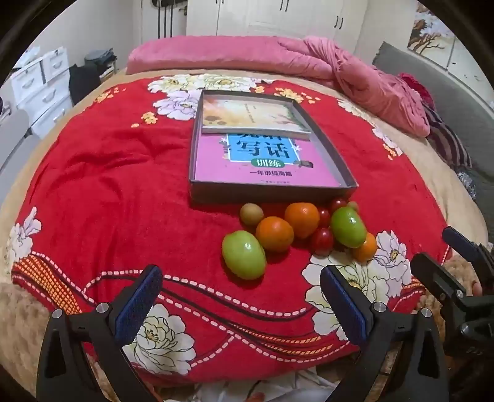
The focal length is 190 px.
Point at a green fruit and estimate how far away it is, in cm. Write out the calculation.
Pixel: (244, 256)
Opposite edges: (235, 231), (253, 279)
Apparent size = sqrt((253 - 235)^2 + (279 - 231)^2) = 51 px
Physical size: about 4.9 cm
Distance from the camera = focal length * physical size / apparent size = 190 * 4.9 / 51 = 18.3 cm
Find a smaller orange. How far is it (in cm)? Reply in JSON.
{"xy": [366, 251], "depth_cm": 19.9}
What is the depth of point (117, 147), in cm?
25.7
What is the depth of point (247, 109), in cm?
35.9
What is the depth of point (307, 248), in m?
0.214
